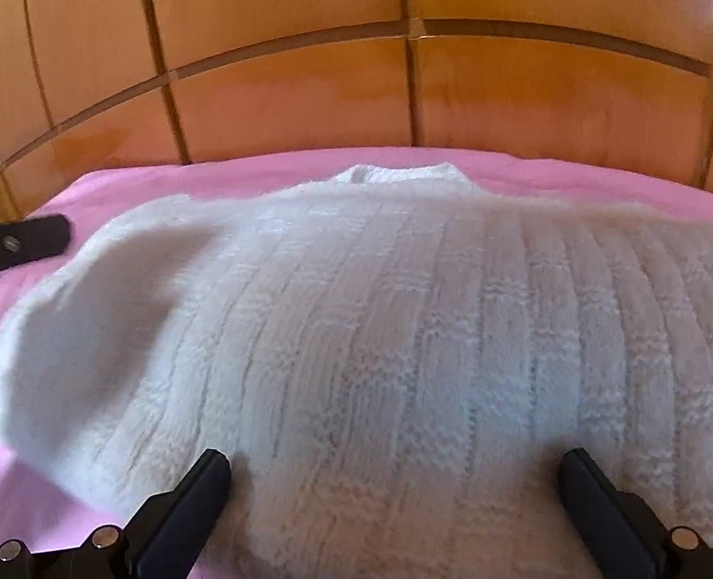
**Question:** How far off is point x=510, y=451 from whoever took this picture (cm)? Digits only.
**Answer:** 10.5

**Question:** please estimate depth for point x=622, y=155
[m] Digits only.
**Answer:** 0.417

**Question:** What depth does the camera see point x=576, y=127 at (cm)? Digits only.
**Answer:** 42.0

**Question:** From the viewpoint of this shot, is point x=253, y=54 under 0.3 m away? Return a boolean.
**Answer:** false

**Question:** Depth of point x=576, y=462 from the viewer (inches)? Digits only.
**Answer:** 3.5

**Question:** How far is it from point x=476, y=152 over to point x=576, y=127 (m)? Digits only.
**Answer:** 0.138

